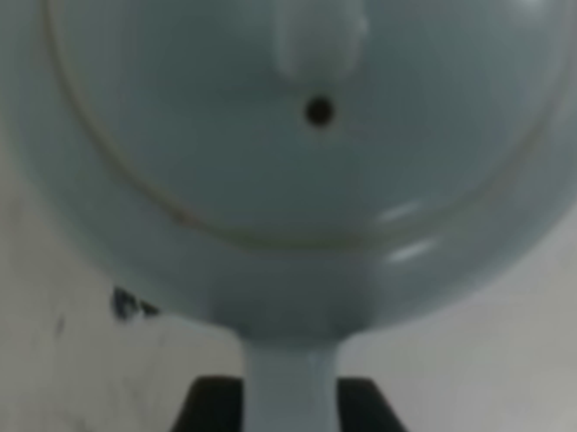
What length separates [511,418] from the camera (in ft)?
0.63

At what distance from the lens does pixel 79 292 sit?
19.1 centimetres

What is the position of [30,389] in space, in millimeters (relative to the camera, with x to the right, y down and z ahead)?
(-47, 32, 196)

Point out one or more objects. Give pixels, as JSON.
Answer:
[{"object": "blue porcelain teapot", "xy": [303, 32]}]

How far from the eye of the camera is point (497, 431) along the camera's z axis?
19.2 centimetres

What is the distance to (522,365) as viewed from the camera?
0.19 metres

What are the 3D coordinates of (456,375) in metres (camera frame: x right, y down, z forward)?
(0.029, 0.028, 0.190)

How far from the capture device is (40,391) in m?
0.20

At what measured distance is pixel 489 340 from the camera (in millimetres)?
188

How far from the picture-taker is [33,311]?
19.2cm

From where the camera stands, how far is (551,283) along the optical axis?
18.5cm

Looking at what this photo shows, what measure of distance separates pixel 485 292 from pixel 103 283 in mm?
67
